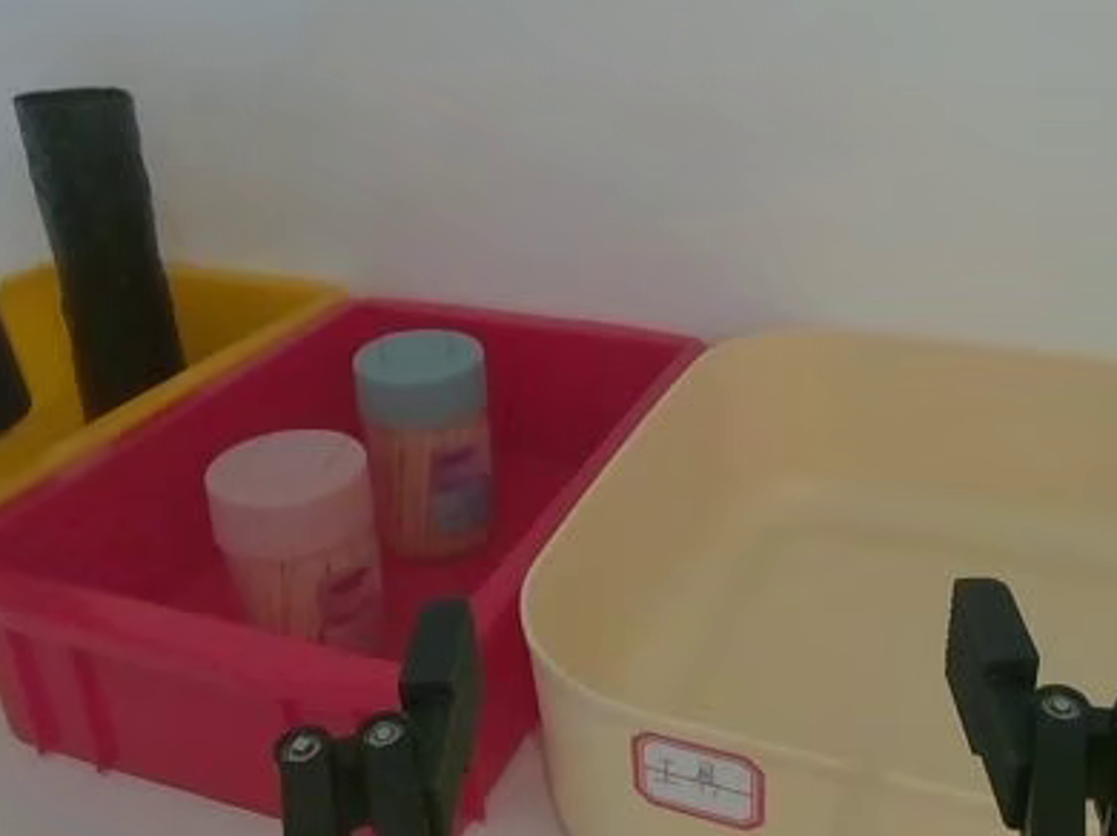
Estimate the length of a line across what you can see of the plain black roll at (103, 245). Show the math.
Real size ~ 4.1 cm
Edge pixels: (54, 257), (154, 234)
Apparent size = sqrt((154 - 54)**2 + (257 - 234)**2) = 103 px
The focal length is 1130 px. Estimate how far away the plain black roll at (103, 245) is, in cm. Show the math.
Depth = focal length * real size / apparent size = 1130 * 4.1 / 103 = 45.0 cm
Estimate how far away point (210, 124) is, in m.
0.536
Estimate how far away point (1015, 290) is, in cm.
44.7
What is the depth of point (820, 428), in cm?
48.2
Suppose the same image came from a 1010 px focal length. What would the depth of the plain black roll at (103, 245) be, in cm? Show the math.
Depth = focal length * real size / apparent size = 1010 * 4.1 / 103 = 40.2 cm
